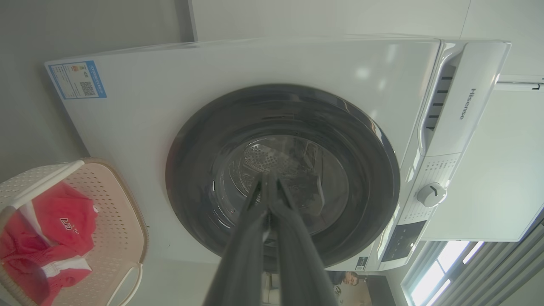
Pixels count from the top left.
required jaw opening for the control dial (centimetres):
6
